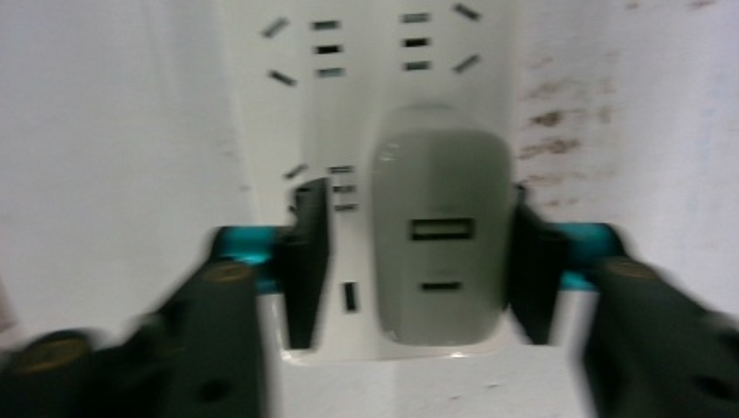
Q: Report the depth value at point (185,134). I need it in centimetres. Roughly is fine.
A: About 15 centimetres.
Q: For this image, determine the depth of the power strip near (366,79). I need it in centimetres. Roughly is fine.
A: About 11 centimetres.
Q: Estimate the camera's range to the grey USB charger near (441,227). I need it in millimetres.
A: About 90 millimetres.
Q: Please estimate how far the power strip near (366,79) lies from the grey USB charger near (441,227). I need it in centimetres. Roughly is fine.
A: About 5 centimetres.
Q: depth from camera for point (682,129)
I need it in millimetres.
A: About 143 millimetres.
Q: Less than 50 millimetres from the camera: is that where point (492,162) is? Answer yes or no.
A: No.
